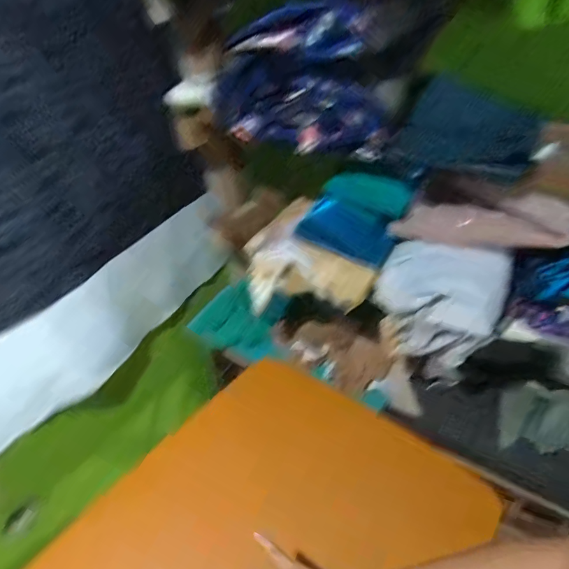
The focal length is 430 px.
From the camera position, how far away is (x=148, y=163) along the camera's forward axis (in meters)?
0.883

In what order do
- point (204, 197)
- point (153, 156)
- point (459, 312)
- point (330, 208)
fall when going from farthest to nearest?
point (204, 197)
point (153, 156)
point (330, 208)
point (459, 312)

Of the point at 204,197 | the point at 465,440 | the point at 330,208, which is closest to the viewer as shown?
the point at 330,208

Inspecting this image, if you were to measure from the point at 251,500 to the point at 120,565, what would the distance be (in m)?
0.227

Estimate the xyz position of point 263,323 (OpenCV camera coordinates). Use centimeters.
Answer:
(-5.0, 9.2, 101.7)

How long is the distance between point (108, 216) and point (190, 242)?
246mm

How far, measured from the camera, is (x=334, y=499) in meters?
0.765

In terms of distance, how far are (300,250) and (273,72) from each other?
27.6 cm

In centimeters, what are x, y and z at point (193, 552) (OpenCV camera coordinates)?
(-15.3, 44.9, 72.1)

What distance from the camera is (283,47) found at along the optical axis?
0.581 metres

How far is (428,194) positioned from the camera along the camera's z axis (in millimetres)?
670

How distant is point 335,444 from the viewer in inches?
30.52

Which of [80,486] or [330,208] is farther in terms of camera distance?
[80,486]

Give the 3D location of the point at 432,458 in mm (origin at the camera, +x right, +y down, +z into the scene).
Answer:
(256, 300, 744)

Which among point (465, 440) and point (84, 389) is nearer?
point (465, 440)

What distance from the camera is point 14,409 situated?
3.290ft

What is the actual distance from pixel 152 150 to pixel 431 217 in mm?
564

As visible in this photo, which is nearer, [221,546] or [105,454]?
[221,546]

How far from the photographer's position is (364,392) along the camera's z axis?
883 millimetres

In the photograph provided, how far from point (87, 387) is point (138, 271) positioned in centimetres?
31.7

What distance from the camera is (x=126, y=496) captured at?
0.734 m

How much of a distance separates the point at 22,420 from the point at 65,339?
20.6cm

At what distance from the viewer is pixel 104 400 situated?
1.106 m
